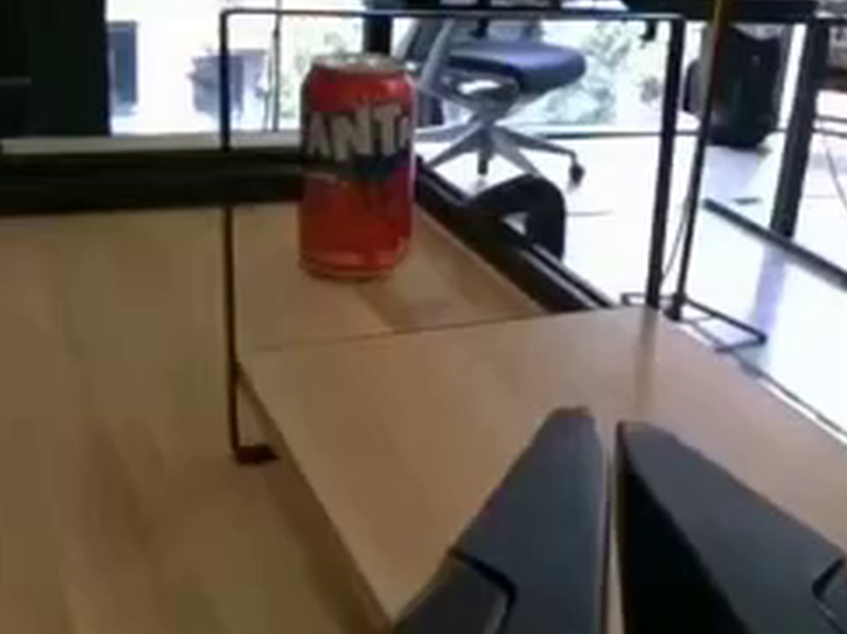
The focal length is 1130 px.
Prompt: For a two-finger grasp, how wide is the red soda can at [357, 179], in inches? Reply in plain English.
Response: It measures about 2.4 inches.

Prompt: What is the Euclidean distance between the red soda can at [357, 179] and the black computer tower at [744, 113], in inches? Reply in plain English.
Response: It comes to 140.7 inches.

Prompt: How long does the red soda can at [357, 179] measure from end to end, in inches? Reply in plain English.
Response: That's around 4.9 inches.

